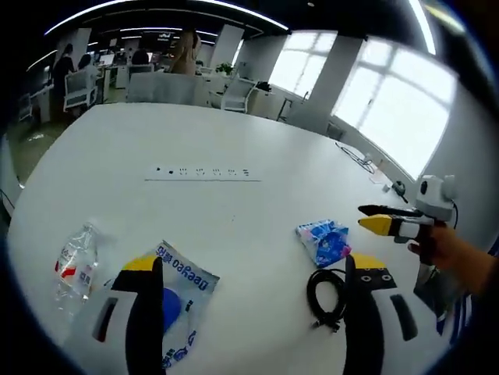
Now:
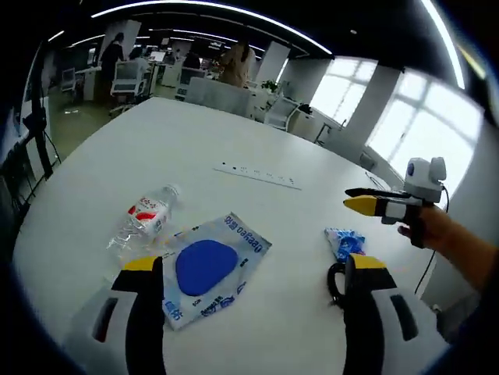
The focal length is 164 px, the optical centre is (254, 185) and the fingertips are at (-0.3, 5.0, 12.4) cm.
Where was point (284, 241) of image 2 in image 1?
[245, 256]
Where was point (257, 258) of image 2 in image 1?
[205, 298]
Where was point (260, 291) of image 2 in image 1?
[219, 331]
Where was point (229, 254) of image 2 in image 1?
[169, 297]
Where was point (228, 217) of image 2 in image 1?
[161, 248]
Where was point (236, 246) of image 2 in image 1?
[175, 286]
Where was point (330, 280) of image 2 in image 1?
[311, 295]
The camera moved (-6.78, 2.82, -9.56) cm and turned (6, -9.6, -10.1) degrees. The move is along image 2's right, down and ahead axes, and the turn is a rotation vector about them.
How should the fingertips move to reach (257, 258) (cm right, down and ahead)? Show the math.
In image 1: (205, 298)
Lens distortion: too large to triangulate
Depth by eye: about 26.3 cm
Right of the camera: about 0.6 cm
Down from the camera: about 12.5 cm
Offset = (right, down, depth) - fingertips = (0.6, 12.5, 26.3) - (-0.3, 5.0, 12.4) = (0.9, 7.5, 13.9) cm
Between the fingers? no
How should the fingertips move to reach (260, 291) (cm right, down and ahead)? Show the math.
In image 1: (219, 331)
Lens distortion: too large to triangulate
Depth by eye: about 22.8 cm
Right of the camera: about 0.9 cm
Down from the camera: about 17.1 cm
Offset = (right, down, depth) - fingertips = (0.9, 17.1, 22.8) - (-0.3, 5.0, 12.4) = (1.2, 12.1, 10.4) cm
Between the fingers? no
